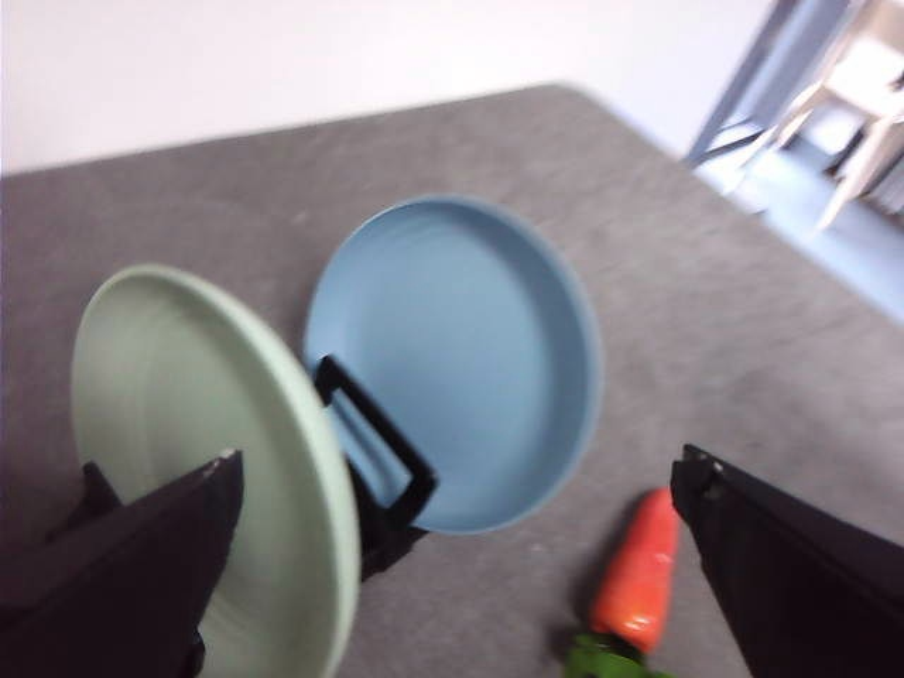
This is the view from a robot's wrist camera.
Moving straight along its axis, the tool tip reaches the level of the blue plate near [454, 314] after 0.261 m.
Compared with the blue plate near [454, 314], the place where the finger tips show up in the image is lower.
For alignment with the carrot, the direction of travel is right.
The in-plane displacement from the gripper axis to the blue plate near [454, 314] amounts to 0.005 m left and 0.052 m down.
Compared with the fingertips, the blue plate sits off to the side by 0.005 m left.
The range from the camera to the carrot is 0.055 m.
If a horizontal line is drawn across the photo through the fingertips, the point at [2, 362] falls above it.
